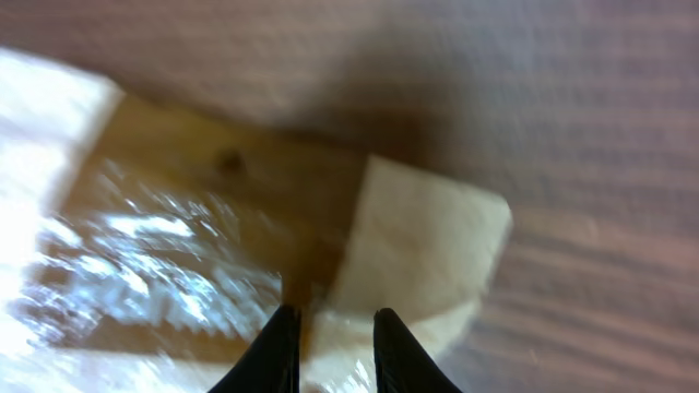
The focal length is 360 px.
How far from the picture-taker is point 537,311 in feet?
0.347

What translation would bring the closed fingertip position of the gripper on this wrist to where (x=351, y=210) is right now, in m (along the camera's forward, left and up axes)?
(0.011, -0.002, 0.030)

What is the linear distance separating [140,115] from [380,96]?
0.252 feet

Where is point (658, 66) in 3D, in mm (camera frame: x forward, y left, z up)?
(87, -77, 32)

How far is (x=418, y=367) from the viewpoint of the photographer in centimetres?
6.3

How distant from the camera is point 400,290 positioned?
0.108 metres

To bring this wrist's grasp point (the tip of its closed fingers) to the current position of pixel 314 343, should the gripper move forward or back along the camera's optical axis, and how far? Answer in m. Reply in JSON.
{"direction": "forward", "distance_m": 0.020}

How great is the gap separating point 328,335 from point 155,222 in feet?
0.215

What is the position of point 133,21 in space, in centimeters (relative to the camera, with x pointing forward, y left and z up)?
(11.0, 6.6, 5.4)

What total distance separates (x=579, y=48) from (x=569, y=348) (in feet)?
0.283

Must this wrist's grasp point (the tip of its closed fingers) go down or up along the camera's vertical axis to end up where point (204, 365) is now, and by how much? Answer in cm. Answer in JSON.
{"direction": "down", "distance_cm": 2.4}

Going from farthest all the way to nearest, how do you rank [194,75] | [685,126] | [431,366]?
[194,75] > [685,126] > [431,366]

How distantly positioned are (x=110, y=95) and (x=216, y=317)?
0.263 ft

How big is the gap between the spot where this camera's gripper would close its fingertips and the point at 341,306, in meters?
0.016

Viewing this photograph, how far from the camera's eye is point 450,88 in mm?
97

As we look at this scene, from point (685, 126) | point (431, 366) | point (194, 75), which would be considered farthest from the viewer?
point (194, 75)

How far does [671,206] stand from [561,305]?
3.9cm

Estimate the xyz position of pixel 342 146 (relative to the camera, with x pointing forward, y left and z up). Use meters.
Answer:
(0.106, 0.001, 0.014)

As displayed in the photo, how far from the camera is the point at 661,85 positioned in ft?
0.288

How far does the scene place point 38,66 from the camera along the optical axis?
0.118 metres

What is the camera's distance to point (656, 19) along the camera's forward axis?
8.5cm

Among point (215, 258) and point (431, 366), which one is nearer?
point (431, 366)

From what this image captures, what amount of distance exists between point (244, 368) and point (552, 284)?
8.9cm

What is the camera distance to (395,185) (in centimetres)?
10.4

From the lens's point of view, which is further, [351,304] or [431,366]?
[351,304]

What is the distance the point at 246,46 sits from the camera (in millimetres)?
105
